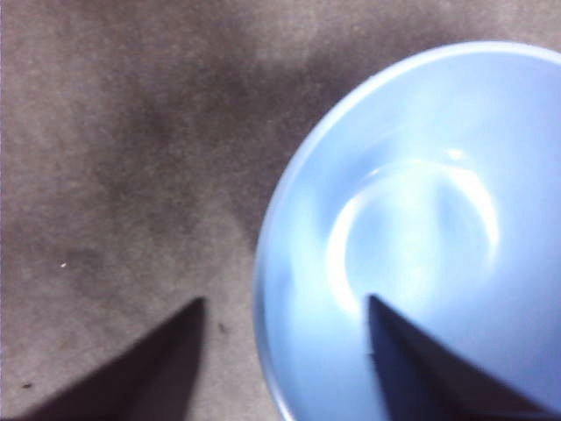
[INFO] fingers-to-blue bowl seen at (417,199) vertical offset, gripper frame (cm): 2.1 up
[INFO] tool tip to the blue bowl along axis (cm): 4.3
[INFO] the blue bowl lateral position vs fingertips (cm): 5.0 right
